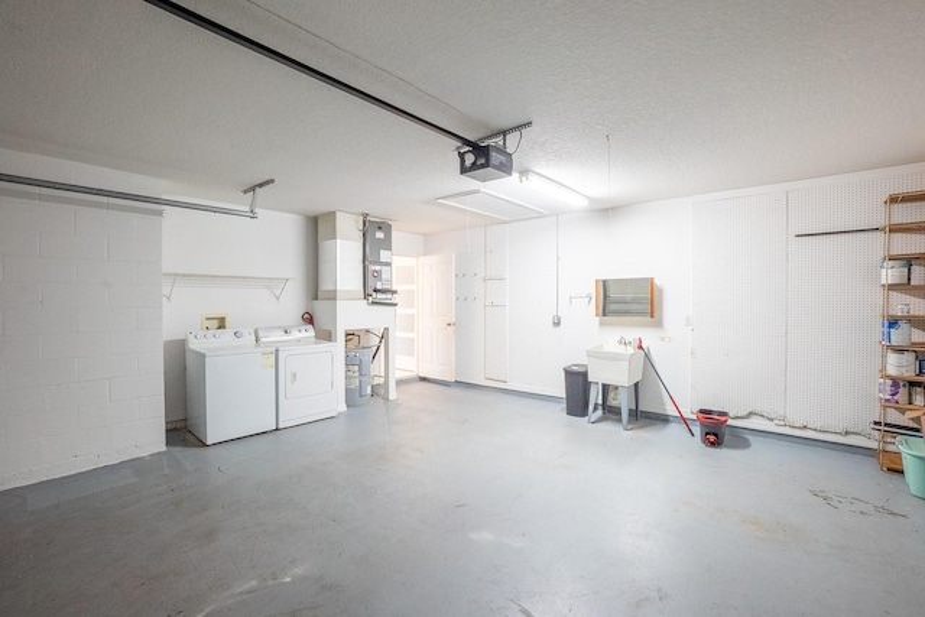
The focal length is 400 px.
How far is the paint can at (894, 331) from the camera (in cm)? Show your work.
Edges: (880, 332), (911, 332)
Actual size ≈ 25.5 cm
Size in pixels = 911 - 880 = 31 px
Depth = focal length * actual size / size in pixels = 400 * 25.5 / 31 = 329.0 cm
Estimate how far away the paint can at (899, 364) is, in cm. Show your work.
Edges: (885, 363), (917, 363)
Actual size ≈ 25.9 cm
Size in pixels = 917 - 885 = 32 px
Depth = focal length * actual size / size in pixels = 400 * 25.9 / 32 = 323.8 cm
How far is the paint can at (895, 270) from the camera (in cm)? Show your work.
Edges: (879, 272), (911, 272)
Actual size ≈ 26.1 cm
Size in pixels = 911 - 879 = 32 px
Depth = focal length * actual size / size in pixels = 400 * 26.1 / 32 = 326.2 cm
